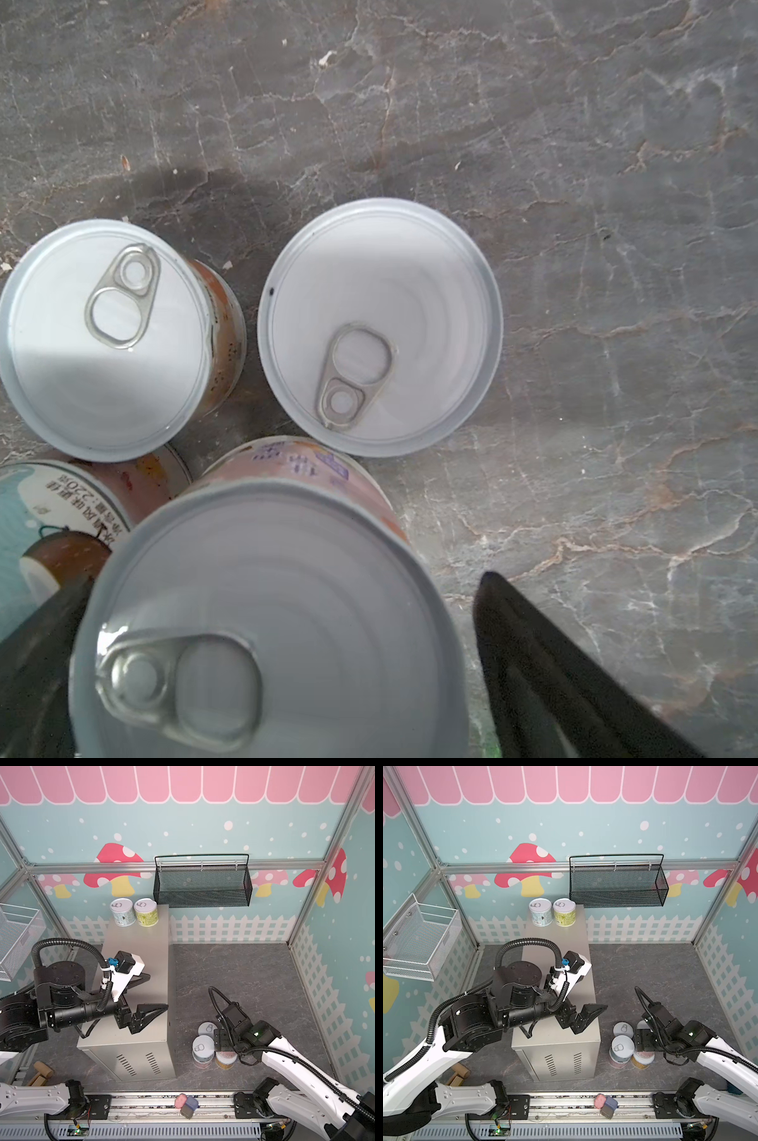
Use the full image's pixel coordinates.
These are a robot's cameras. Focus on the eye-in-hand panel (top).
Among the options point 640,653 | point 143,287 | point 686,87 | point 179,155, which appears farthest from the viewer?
point 640,653

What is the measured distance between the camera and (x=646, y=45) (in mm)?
198

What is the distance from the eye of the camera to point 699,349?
8.41 inches

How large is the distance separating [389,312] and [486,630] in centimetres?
8.1

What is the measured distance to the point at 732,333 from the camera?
214 mm

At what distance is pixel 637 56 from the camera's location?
0.649 ft

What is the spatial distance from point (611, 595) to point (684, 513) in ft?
0.152

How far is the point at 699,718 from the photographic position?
0.220 metres

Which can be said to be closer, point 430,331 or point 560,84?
point 430,331

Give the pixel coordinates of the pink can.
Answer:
(268, 655)

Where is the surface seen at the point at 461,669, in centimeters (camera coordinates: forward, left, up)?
(7.9, -1.3, -4.6)

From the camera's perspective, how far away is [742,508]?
0.731 ft

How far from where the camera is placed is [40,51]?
163 mm

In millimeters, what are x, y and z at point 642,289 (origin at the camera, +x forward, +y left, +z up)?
(208, -108, 36)

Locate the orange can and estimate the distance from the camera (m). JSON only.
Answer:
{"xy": [98, 341], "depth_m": 0.125}

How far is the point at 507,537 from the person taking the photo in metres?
0.212

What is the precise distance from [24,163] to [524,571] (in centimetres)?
29.2

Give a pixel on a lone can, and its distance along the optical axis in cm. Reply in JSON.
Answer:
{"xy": [381, 320], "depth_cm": 13.6}

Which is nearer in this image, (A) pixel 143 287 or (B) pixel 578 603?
(A) pixel 143 287

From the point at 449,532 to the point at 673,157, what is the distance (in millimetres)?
177
